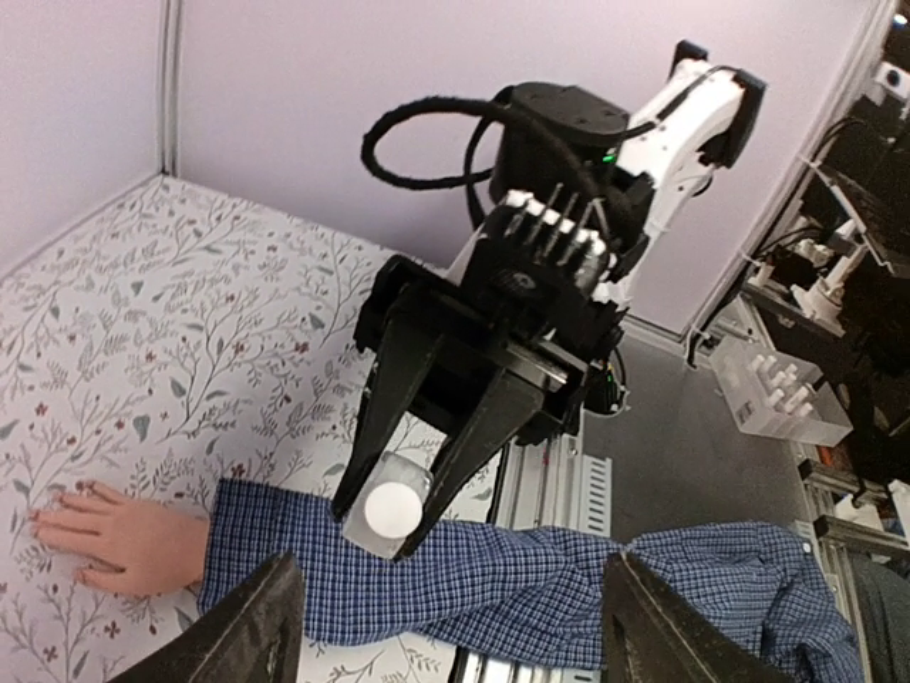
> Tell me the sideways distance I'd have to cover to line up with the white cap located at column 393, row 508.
Looks like 0.016 m to the left.
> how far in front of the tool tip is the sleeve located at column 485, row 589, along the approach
That'd be 0.159 m.
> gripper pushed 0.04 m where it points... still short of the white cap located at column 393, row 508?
No
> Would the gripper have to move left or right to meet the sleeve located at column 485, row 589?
The sleeve located at column 485, row 589? right.
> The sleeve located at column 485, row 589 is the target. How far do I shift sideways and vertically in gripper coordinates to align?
Go 0.026 m to the right and 0.235 m down.
